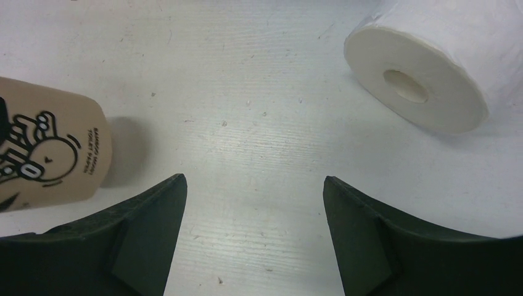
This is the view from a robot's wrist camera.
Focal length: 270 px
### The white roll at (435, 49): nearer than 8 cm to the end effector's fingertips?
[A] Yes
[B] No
B

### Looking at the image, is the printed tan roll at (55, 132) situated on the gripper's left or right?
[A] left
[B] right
A

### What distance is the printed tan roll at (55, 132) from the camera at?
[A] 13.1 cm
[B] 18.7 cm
B

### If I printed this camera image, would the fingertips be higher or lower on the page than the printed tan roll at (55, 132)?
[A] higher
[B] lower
B

